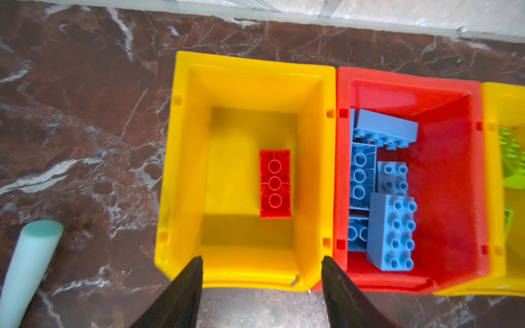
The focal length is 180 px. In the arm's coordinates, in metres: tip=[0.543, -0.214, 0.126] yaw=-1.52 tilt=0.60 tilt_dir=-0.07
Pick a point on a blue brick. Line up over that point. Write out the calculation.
Blue brick: pixel (391, 245)
Where the gripper would land: (253, 224)
Gap right in the image ≈ 0.119 m
Gap up in the image ≈ -0.009 m
Image right, in the arm's axes = (cos(yaw), sin(yaw)) = (cos(-1.52), sin(-1.52)) = (0.051, -0.999)
Image up, in the arm's axes = (-sin(yaw), cos(yaw)) = (0.999, 0.051)
Move = gap right · image right + gap up · image up = 0.119 · (0.051, -0.999) + (-0.009) · (0.999, 0.051) = (-0.003, -0.119) m
Target = tip + move = (0.543, -0.214) + (-0.003, -0.119) = (0.540, -0.333) m
Length of the move = √((-0.003)² + (-0.119)²) = 0.119 m
Lined up before the move (within 0.02 m)? 0.119 ≥ 0.02, so no
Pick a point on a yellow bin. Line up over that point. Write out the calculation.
Yellow bin: pixel (247, 106)
Where the gripper would land: (253, 224)
Gap right in the image ≈ -0.008 m
Gap up in the image ≈ 0.120 m
Image right, in the arm's axes = (cos(yaw), sin(yaw)) = (cos(-1.52), sin(-1.52)) = (0.051, -0.999)
Image up, in the arm's axes = (-sin(yaw), cos(yaw)) = (0.999, 0.051)
Move = gap right · image right + gap up · image up = -0.008 · (0.051, -0.999) + 0.120 · (0.999, 0.051) = (0.119, 0.014) m
Target = tip + move = (0.543, -0.214) + (0.119, 0.014) = (0.662, -0.200) m
Length of the move = √(0.119² + 0.014²) = 0.120 m
Lined up before the move (within 0.02 m)? 0.120 ≥ 0.02, so no
